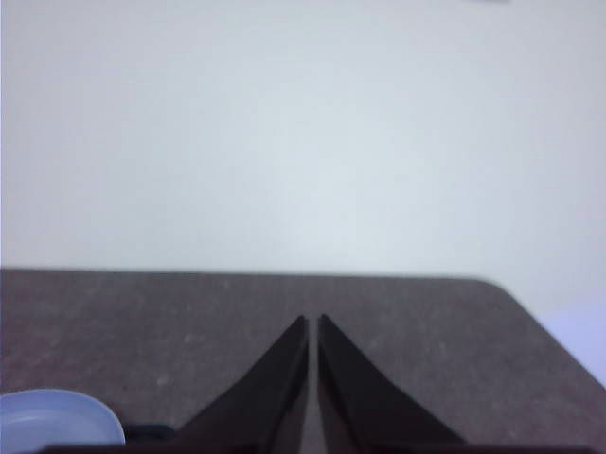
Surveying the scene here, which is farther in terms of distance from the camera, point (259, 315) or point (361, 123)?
point (361, 123)

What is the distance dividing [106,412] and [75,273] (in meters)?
0.39

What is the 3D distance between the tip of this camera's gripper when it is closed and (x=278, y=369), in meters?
0.04

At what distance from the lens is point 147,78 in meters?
0.65

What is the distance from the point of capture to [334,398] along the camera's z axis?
0.09m

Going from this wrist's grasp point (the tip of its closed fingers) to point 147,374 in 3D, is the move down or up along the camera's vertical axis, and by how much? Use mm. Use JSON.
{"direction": "down", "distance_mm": 148}

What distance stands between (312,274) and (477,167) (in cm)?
34.5

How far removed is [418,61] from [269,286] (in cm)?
44.2

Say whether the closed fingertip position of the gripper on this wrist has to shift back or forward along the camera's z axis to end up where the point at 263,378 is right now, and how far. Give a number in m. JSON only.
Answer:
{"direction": "back", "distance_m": 0.039}

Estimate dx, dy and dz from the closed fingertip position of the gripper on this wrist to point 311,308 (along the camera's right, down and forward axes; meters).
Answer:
(0.001, 0.104, 0.560)

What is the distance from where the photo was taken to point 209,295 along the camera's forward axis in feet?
2.28

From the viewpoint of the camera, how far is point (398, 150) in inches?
28.13

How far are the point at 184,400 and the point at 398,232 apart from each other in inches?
17.85

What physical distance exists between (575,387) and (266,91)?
1.970 ft

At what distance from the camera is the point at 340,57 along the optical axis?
0.66m

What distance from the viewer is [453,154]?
28.42 inches

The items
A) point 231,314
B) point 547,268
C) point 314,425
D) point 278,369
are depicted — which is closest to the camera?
point 278,369

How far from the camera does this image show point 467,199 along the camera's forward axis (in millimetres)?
752

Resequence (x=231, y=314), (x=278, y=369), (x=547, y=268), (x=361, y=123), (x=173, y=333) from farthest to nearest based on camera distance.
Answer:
(x=547, y=268) > (x=361, y=123) > (x=231, y=314) > (x=173, y=333) > (x=278, y=369)

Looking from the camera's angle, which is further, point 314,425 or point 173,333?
point 173,333

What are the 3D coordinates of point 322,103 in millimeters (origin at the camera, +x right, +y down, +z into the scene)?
(19, -195, 680)

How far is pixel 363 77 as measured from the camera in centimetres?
67.0

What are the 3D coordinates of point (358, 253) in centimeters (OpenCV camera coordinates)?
(8.7, 5.2, 77.7)

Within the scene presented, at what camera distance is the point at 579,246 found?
0.80 m

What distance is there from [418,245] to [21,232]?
683 mm

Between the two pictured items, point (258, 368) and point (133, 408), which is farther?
point (133, 408)

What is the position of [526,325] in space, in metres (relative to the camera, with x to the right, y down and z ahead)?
(0.348, 0.162, 0.691)
